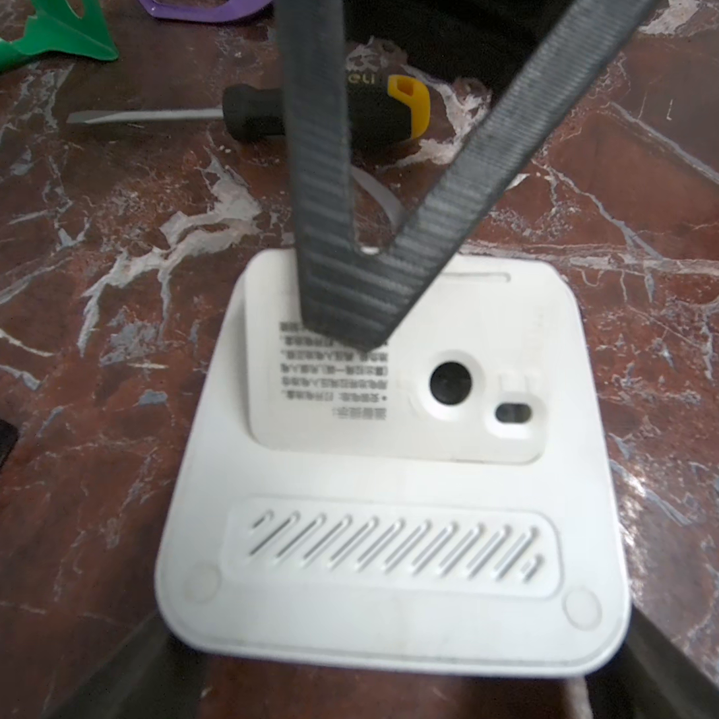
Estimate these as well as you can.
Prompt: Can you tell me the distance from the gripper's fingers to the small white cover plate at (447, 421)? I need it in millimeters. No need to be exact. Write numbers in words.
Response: forty-three millimetres

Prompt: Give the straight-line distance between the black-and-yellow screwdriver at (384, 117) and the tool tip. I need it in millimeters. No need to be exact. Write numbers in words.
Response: one hundred sixty-eight millimetres

